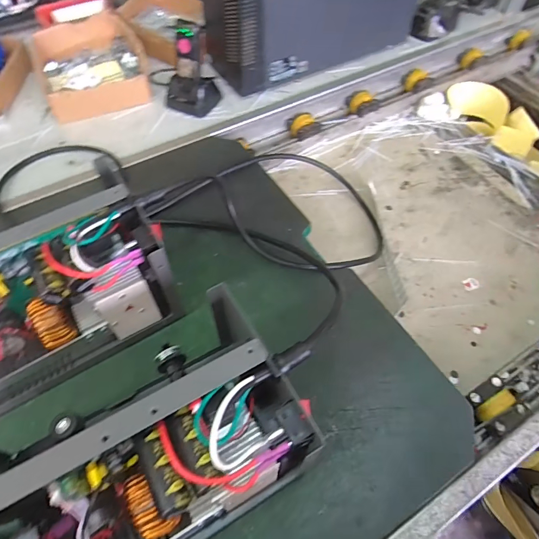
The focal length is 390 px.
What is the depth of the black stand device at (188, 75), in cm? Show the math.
Edge pixels: (203, 25), (191, 116)
Actual size ≈ 16.0 cm
Size in pixels = √((203 - 191)² + (116 - 25)²) = 92 px
Distance = focal length × actual size / size in pixels = 390 × 16.0 / 92 = 67.8 cm
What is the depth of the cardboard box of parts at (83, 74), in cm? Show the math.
Edge pixels: (40, 82), (144, 51)
Actual size ≈ 21.2 cm
Size in pixels = √((144 - 40)² + (82 - 51)²) = 109 px
Distance = focal length × actual size / size in pixels = 390 × 21.2 / 109 = 75.9 cm
